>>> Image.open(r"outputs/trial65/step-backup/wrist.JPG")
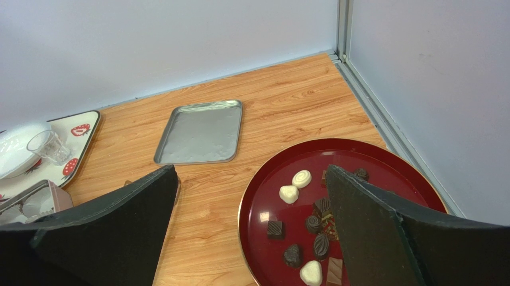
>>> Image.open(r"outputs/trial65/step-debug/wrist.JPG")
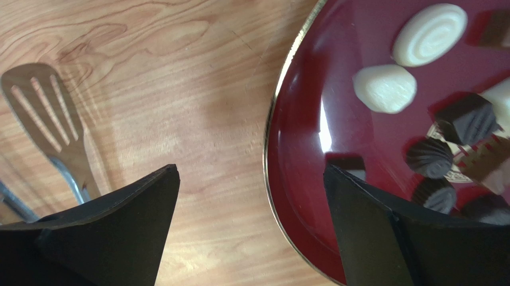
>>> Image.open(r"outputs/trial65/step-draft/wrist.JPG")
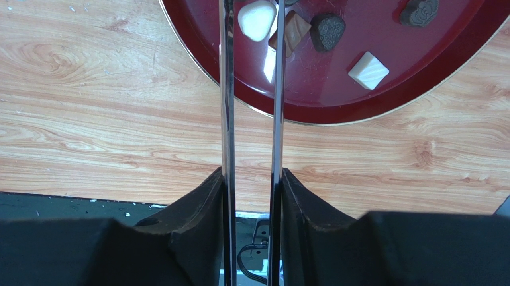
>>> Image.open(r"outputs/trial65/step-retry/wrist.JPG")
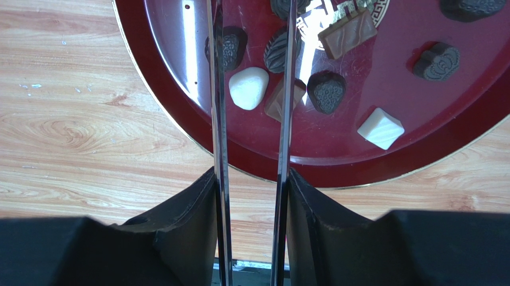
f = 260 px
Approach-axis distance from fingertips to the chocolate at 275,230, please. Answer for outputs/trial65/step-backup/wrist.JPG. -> 6.5 cm
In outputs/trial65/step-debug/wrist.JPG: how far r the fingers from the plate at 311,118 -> 6.2 cm
